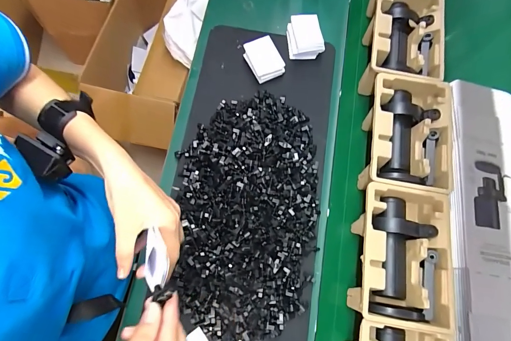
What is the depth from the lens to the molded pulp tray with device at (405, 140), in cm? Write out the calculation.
Opposite edges: (406, 74), (406, 184)
Real size across the line of sight: about 21.6 cm
Size in the image = 184 - 74 = 110 px
Focal length: about 310 px
Distance = focal length * real size / size in the image = 310 * 21.6 / 110 = 60.9 cm
